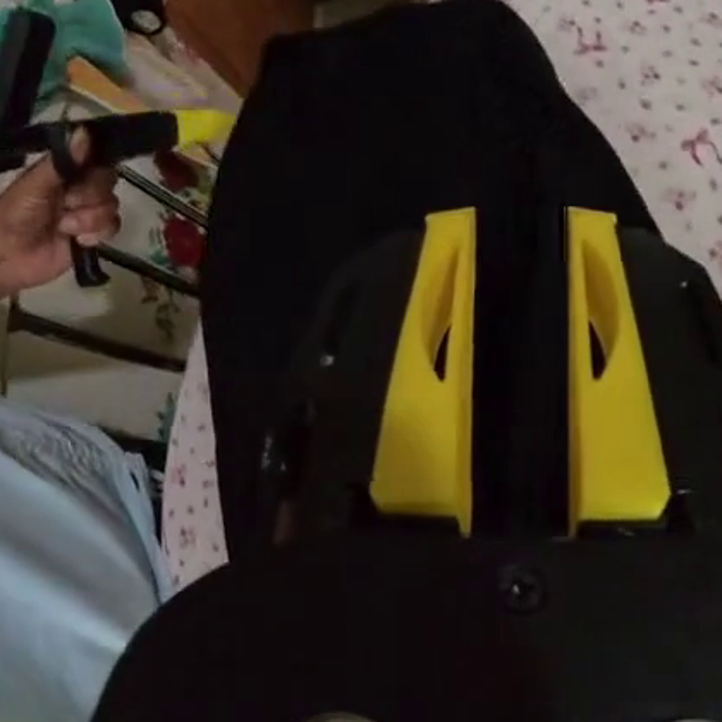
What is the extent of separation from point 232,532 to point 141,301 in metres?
0.541

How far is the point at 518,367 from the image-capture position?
0.252 meters

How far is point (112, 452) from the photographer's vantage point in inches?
19.41

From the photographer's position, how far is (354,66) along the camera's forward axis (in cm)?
30.6

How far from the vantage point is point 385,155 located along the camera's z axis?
0.294 meters

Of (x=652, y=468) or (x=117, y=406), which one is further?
(x=117, y=406)

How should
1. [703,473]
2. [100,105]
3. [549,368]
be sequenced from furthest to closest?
[100,105] > [549,368] > [703,473]

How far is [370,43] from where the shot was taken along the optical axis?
302mm

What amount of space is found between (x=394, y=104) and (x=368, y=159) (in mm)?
43

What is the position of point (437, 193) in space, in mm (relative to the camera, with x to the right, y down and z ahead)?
(44, -100, 277)

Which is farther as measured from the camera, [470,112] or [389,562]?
[470,112]

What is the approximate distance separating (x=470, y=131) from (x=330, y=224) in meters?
0.108

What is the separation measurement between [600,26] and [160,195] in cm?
74.9

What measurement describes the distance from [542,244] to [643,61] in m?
0.194

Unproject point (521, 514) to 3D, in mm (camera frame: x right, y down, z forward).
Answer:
(78, 84, 244)

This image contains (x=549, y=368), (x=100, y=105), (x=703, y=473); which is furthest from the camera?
(x=100, y=105)

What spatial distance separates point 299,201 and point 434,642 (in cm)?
30.2

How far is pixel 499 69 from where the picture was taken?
0.879ft

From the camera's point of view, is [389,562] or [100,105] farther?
[100,105]

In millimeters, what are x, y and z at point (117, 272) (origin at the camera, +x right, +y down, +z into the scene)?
(-391, -114, 736)

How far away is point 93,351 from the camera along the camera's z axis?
2.267 feet

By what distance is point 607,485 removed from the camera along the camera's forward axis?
2.47 inches

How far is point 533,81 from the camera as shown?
26.0 centimetres
